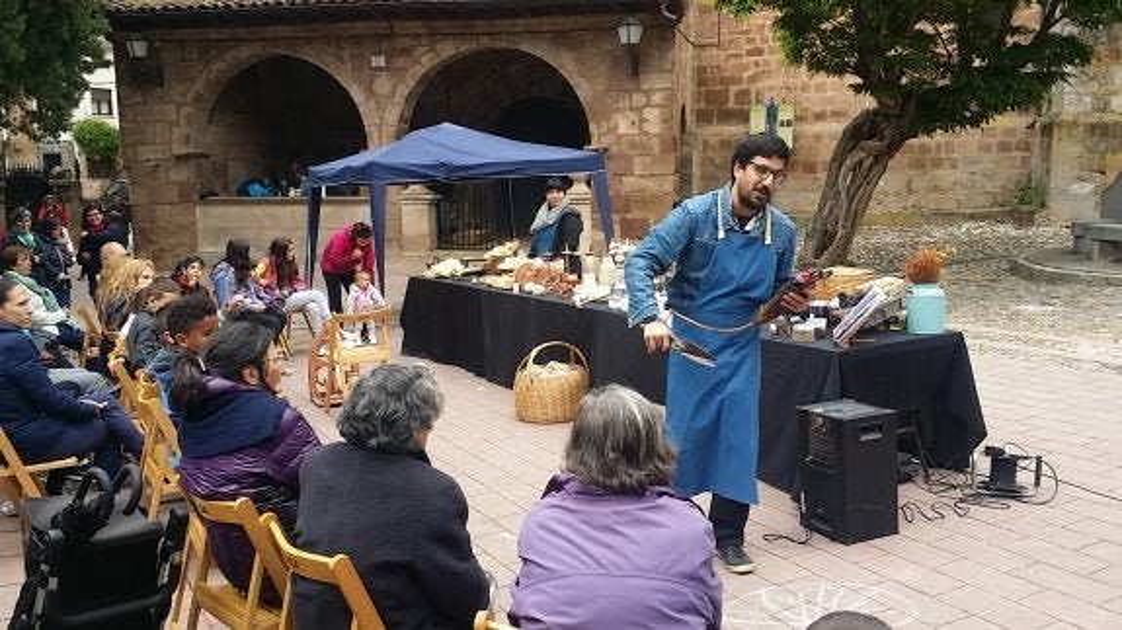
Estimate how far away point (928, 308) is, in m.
5.31
